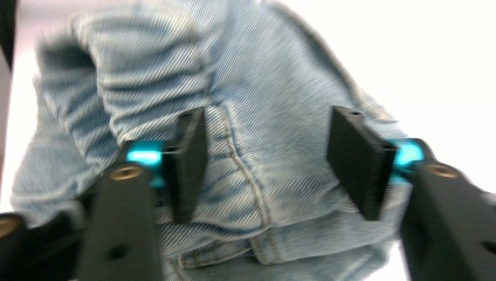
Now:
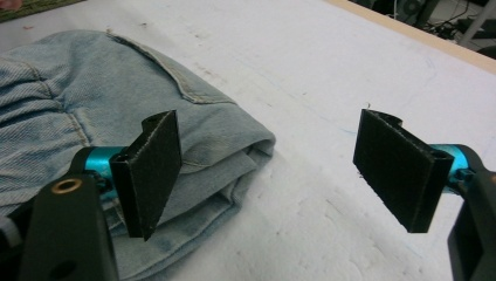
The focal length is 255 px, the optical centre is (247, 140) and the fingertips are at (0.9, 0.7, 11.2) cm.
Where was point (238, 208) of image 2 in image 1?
[381, 262]
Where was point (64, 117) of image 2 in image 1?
[219, 117]
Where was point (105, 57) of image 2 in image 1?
[259, 33]
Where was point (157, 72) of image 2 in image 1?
[321, 64]
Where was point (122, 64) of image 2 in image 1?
[277, 46]
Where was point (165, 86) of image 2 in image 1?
[333, 91]
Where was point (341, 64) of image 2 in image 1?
out of view
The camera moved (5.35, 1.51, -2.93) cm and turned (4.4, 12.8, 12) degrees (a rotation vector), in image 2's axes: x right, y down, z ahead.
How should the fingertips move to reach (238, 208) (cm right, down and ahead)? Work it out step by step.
Match in image 1: (381, 262)
Lens distortion: small
Corrected for the turn = (381, 262) rotated by (-4.4, -12.8, -12) degrees = (341, 250)
Shift in x = 341 - 238 = 103 px
Pixels from centre = 341 - 247 = 94 px
Depth = (focal length * move right - pixels from centre * move ahead) / shift = (255 * 5.35 - 94 * (-2.93)) / 103 = (1364.25 - (-275.42)) / 103 = 1639.67 / 103 = 15.9 cm
Right of the camera = (x - centre x) * depth / focal length = (238 - 247) * 15.9 / 255 = -0.6 cm
Down from the camera = (y - centre y) * depth / focal length = (208 - 140) * 15.9 / 255 = 4.2 cm
Offset = (right, down, depth) - fingertips = (-0.6, 4.2, 15.9) - (0.9, 0.7, 11.2) = (-1.5, 3.5, 4.7) cm
Between the fingers? no
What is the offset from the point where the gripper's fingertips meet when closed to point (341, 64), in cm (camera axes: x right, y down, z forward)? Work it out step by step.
Match in image 1: out of view, so can't triangulate
Estimated depth: about 28.2 cm
Right of the camera = (x - centre x) * depth / focal length = (341 - 247) * 28.2 / 255 = 10.4 cm
Down from the camera = (y - centre y) * depth / focal length = (64 - 140) * 28.2 / 255 = -8.4 cm
Offset = (right, down, depth) - fingertips = (10.4, -8.4, 28.2) - (0.9, 0.7, 11.2) = (9.5, -9.1, 17.0) cm
Between the fingers? no
